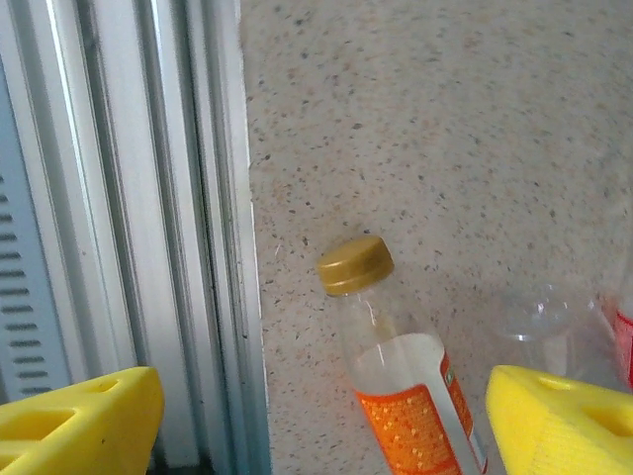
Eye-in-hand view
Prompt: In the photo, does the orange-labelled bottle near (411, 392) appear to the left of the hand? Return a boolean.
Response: False

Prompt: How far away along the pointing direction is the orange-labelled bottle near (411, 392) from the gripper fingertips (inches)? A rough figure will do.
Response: 3

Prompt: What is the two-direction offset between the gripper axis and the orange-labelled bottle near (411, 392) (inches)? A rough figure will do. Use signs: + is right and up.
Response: 2, -3

